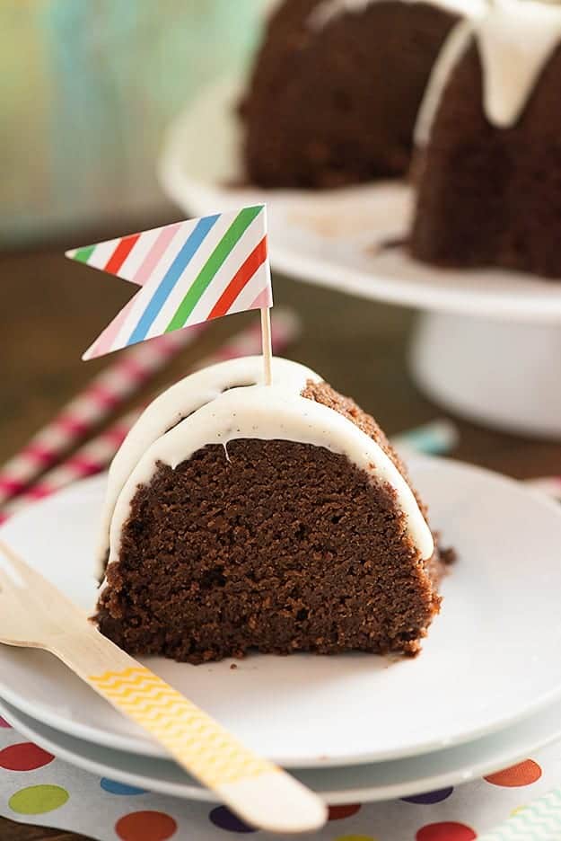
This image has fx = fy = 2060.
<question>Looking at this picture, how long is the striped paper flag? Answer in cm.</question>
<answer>5</answer>
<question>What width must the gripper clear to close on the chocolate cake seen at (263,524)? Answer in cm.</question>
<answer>8</answer>
